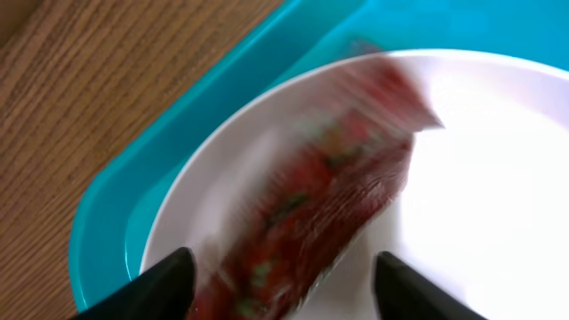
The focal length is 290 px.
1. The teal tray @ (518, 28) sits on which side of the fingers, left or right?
right
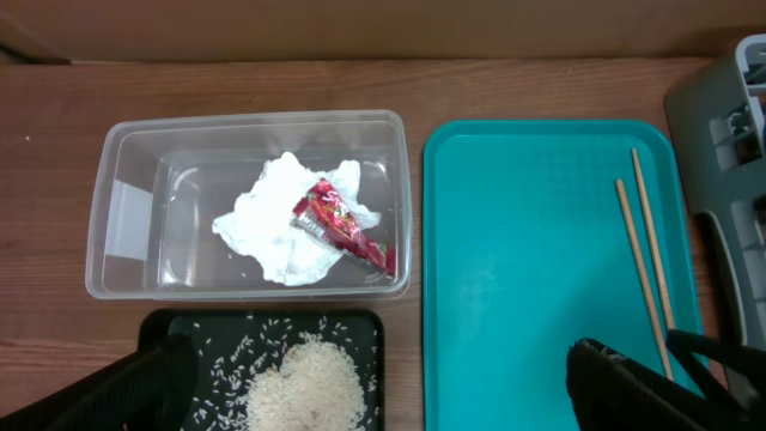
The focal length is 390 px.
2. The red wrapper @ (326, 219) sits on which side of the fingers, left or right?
left
